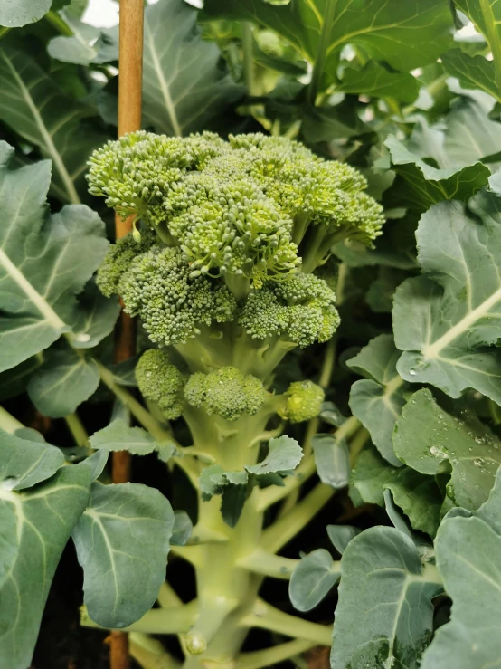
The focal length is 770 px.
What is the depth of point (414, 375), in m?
0.356
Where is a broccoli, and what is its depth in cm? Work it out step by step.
Position in the image: (237, 202)
Endpoints: (90, 175), (378, 229)
Apparent span = sqrt((378 - 90)^2 + (229 - 175)^2) = 293 px
Real span: about 13.0 cm
Distance from the camera = focal length * real span / apparent span = 770 * 13.0 / 293 = 34.2 cm
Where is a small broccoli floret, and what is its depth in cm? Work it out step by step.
Position in the image: (173, 296)
Endpoints: (124, 272), (231, 320)
Apparent span = sqrt((231 - 124)^2 + (320 - 272)^2) = 117 px
Real span: about 5.2 cm
Distance from the camera = focal length * real span / apparent span = 770 * 5.2 / 117 = 34.2 cm
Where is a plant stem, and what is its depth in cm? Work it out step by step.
Position in the image: (286, 624)
Endpoints: (246, 616), (330, 636)
Apparent span = sqrt((330 - 246)^2 + (636 - 616)^2) = 86 px
Real span: about 4.3 cm
Distance from the camera = focal length * real span / apparent span = 770 * 4.3 / 86 = 38.5 cm
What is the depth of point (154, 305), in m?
0.335
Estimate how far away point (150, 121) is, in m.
0.443
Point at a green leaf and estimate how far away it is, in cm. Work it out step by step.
Position in the image: (123, 550)
Endpoints: (114, 626), (130, 483)
Apparent span = sqrt((130 - 114)^2 + (626 - 483)^2) = 144 px
Real span: about 5.9 cm
Distance from the camera = focal length * real span / apparent span = 770 * 5.9 / 144 = 31.5 cm
